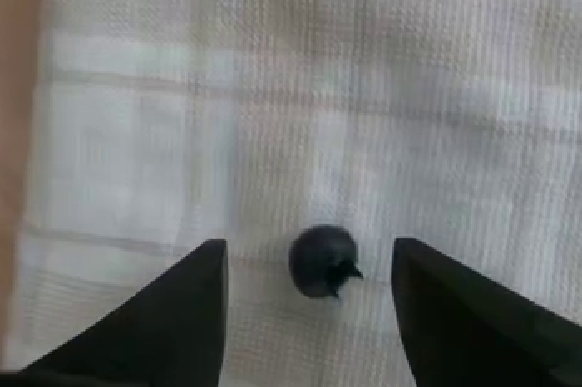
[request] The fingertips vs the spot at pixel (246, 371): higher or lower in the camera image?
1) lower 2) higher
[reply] 2
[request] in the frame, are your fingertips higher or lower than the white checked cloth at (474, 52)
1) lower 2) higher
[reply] 1
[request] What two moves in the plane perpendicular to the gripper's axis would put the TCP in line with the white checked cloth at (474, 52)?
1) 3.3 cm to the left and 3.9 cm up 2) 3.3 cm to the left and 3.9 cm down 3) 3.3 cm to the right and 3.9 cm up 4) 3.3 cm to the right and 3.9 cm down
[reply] 3
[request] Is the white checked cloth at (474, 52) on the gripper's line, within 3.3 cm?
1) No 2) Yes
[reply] 1
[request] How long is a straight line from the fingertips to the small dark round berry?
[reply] 0.5 cm
